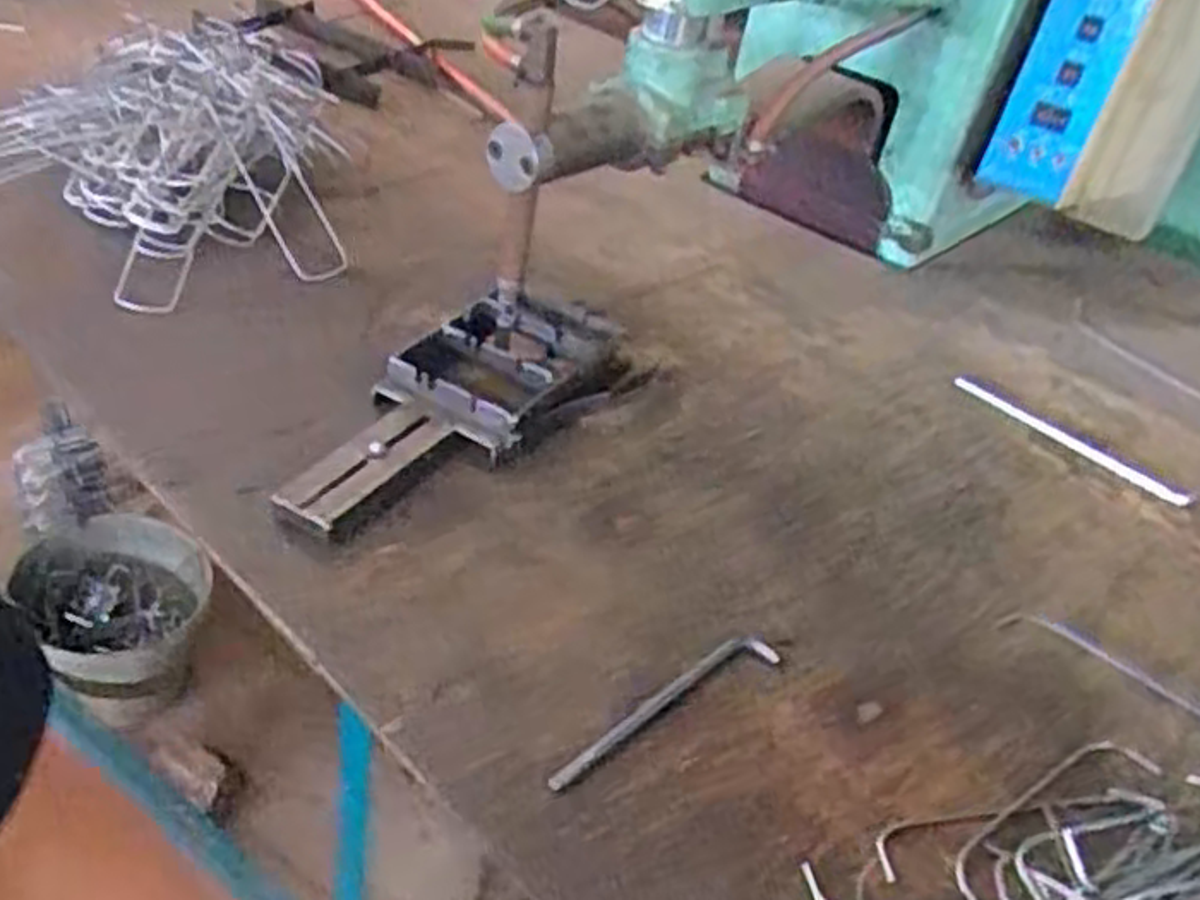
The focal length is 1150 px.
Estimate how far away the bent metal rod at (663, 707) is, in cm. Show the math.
Edges: (547, 783), (776, 649)
True size ≈ 18.6 cm
Apparent size = sqrt((776 - 547)^2 + (783 - 649)^2) = 265 px
Depth = focal length * true size / apparent size = 1150 * 18.6 / 265 = 80.7 cm
